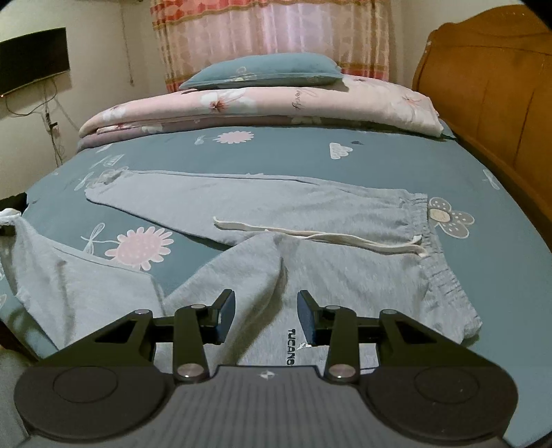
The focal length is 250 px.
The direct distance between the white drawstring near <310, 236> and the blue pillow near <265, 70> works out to 866 mm.
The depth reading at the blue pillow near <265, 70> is 904 mm.
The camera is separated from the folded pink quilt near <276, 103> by 896 mm.
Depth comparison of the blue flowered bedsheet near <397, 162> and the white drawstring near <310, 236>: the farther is the blue flowered bedsheet.
